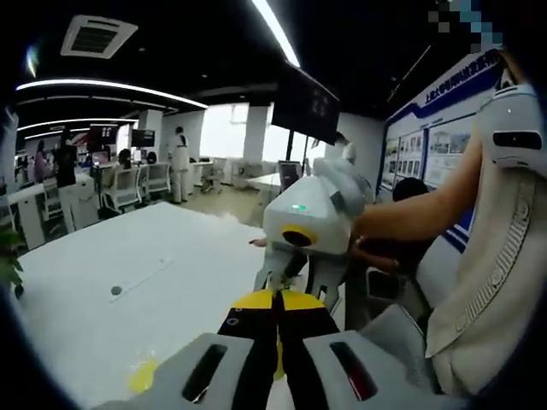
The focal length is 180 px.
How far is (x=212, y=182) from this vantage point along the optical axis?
4.66 m

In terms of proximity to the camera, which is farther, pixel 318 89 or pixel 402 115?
pixel 402 115

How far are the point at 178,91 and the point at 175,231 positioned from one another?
482.8 cm

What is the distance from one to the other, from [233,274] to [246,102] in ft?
17.65

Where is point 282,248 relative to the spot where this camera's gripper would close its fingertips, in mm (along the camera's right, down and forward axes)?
(8, -8, 52)

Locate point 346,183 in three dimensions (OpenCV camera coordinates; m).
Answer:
(0.051, -0.016, 0.126)

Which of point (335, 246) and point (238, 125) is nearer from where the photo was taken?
point (335, 246)

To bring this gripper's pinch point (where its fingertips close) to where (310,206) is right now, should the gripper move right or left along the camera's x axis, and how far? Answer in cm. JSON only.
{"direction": "right", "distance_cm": 2.6}

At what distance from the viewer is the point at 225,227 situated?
87.4cm

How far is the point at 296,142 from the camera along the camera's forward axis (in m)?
4.66

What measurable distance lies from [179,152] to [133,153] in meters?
1.04

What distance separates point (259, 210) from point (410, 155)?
2975 mm

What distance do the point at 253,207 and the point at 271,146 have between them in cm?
199.2

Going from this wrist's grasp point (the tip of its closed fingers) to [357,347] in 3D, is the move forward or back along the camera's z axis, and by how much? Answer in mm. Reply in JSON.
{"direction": "back", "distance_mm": 82}

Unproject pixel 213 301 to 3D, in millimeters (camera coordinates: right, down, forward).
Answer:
(-169, 257, 409)

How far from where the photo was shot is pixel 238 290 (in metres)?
0.47

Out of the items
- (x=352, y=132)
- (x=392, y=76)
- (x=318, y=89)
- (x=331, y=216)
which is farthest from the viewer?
(x=352, y=132)

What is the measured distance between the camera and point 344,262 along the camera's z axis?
0.15m

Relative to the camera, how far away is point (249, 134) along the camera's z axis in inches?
192.62

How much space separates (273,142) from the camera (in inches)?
189.26

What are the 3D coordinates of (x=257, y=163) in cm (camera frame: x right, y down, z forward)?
(-52.5, -113.4, 485.4)

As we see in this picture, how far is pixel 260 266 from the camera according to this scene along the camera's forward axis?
1.994ft

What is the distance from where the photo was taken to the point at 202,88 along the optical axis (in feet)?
12.20

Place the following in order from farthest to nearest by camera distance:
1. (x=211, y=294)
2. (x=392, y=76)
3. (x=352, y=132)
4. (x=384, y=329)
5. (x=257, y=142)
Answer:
(x=257, y=142) → (x=352, y=132) → (x=392, y=76) → (x=211, y=294) → (x=384, y=329)

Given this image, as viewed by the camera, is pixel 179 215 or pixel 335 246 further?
pixel 179 215

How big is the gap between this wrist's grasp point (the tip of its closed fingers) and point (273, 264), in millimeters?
49

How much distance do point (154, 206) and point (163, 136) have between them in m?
6.08
